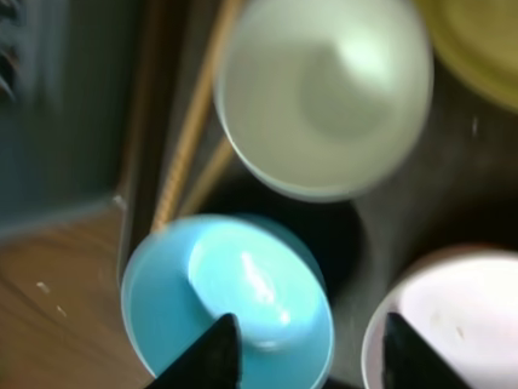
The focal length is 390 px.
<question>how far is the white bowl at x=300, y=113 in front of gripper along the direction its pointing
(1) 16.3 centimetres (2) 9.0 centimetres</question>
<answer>2</answer>
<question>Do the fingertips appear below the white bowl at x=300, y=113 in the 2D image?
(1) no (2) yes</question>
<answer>2</answer>
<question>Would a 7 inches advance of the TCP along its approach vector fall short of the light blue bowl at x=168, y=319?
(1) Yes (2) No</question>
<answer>2</answer>
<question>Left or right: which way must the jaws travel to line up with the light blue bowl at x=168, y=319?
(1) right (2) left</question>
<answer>2</answer>
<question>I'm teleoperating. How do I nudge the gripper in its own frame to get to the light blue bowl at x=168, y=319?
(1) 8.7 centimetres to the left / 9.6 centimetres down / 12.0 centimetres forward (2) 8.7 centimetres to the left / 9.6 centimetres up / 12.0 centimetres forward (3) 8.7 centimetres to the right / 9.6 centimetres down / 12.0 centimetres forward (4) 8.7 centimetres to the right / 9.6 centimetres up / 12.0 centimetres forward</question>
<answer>1</answer>
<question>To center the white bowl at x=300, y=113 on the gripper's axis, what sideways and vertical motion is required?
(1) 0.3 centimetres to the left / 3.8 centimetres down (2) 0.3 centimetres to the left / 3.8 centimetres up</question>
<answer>2</answer>
